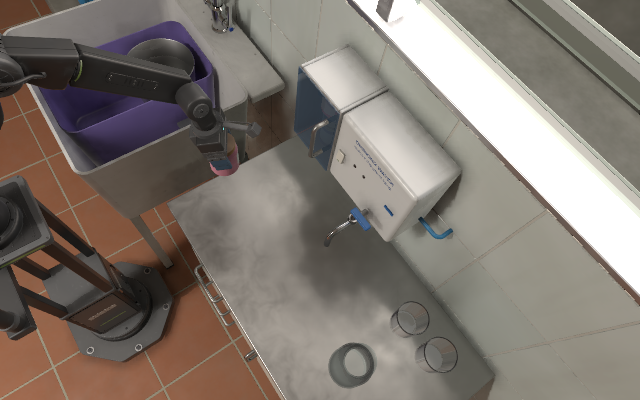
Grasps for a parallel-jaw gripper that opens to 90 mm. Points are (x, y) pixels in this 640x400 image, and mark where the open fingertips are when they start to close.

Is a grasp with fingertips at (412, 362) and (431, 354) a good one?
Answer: Yes

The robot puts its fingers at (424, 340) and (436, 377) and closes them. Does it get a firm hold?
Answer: Yes

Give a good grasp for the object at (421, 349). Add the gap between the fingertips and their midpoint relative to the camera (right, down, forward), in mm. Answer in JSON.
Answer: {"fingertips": [[417, 341], [433, 378]], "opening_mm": 87, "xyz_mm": [249, 377, 988]}

